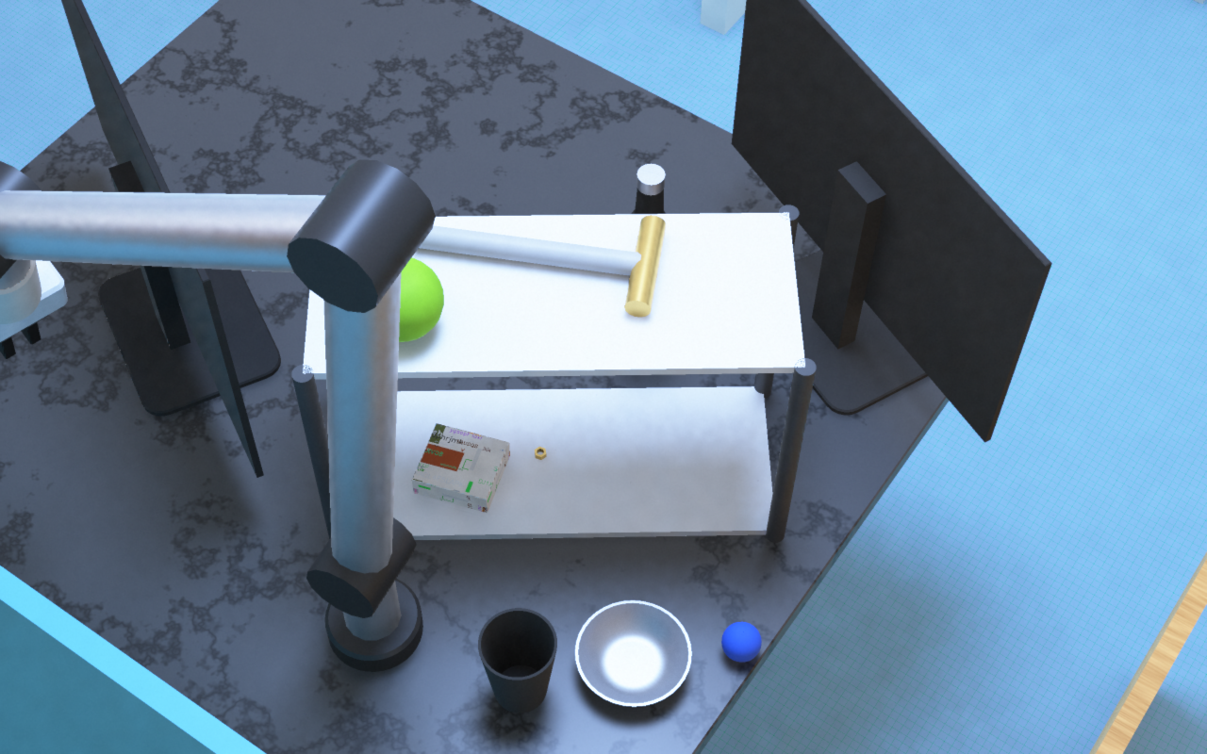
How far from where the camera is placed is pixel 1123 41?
349.5cm

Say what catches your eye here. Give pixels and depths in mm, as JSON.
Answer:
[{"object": "bowl", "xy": [633, 653], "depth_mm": 1935}, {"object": "cup", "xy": [518, 656], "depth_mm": 1913}]

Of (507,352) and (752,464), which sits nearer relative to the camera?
(507,352)

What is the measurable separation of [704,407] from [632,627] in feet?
0.979

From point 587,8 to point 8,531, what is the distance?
1.870 m

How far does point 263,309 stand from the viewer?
86.45 inches

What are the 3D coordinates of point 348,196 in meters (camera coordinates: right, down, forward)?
(-0.187, -0.133, 1.324)

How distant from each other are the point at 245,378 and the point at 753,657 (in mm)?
686

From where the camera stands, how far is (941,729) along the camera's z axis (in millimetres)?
2676

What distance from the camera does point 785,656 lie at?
2.742 metres

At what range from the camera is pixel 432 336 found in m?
1.770

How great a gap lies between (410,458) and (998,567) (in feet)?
3.799

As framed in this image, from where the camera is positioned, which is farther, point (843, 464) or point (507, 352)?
point (843, 464)

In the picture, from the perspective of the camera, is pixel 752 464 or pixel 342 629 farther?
pixel 752 464

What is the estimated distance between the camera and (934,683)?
2.719 metres

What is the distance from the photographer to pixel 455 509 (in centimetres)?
202.7

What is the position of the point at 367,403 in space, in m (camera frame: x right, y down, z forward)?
(-0.197, 0.022, 1.503)

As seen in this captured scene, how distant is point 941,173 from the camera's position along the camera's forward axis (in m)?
1.829
